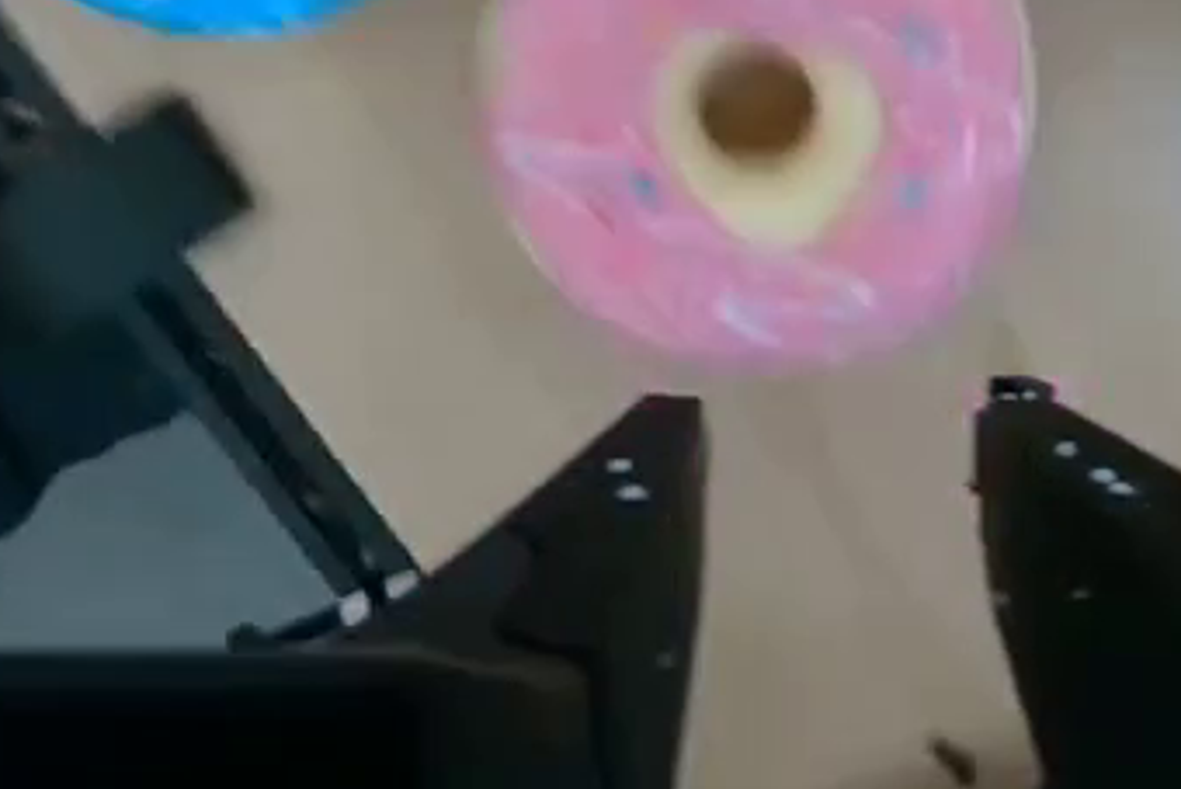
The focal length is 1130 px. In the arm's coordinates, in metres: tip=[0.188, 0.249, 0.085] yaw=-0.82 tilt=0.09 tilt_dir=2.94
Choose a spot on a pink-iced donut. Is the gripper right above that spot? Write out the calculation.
Pink-iced donut: pixel (762, 71)
Where the gripper would land: (834, 170)
Gap right in the picture ≈ -0.012 m
Gap up in the picture ≈ 0.014 m
Picture right, in the arm's axes = (cos(yaw), sin(yaw)) = (cos(-0.82), sin(-0.82)) = (0.682, -0.731)
Picture up, in the arm's axes = (-sin(yaw), cos(yaw)) = (0.731, 0.682)
Move = gap right × picture right + gap up × picture up = -0.012 × (0.682, -0.731) + 0.014 × (0.731, 0.682) = (0.002, 0.018) m
Goal = tip + move = (0.188, 0.249) + (0.002, 0.018) = (0.190, 0.267) m
Length of the move = √(0.002² + 0.018²) = 0.018 m
Lined up (within 0.02 m)? 0.018 < 0.02, so yes
